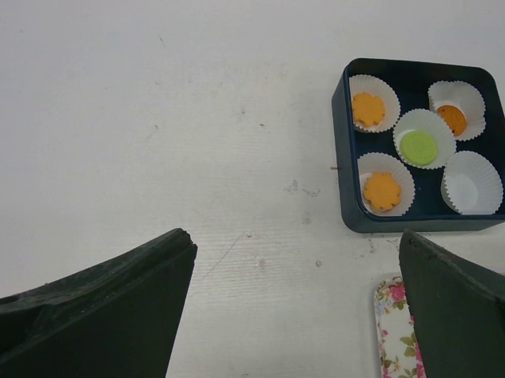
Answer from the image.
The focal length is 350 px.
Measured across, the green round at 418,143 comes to 4.3 cm.
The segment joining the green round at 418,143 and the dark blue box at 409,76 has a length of 8.2 cm.
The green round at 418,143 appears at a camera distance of 41.3 cm.
